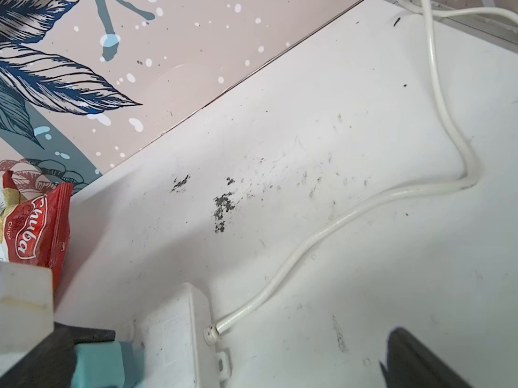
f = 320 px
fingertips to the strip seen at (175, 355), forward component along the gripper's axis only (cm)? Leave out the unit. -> 7.4
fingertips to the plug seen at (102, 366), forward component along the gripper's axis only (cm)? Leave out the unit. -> 5.6
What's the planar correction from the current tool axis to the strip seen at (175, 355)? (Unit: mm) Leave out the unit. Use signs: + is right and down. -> (-35, 117)
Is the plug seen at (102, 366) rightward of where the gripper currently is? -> no
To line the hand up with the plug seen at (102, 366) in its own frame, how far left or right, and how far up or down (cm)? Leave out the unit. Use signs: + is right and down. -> (-7.4, 9.9)
